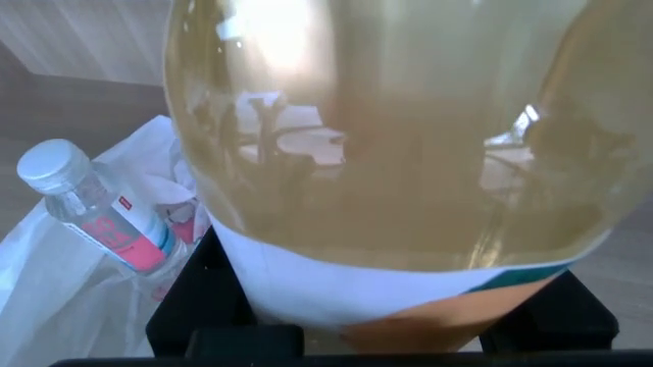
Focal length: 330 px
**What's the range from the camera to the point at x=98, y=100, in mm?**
The point at x=98, y=100 sits about 538 millimeters away.

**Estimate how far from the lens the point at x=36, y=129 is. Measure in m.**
It's 0.511 meters away.

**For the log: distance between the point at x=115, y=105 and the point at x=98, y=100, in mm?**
approx 37 millimeters

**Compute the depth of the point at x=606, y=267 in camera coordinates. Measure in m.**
Roughly 0.347 meters from the viewpoint.

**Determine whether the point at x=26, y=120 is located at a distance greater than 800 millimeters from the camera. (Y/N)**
N

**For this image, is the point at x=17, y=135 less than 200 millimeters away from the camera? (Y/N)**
N

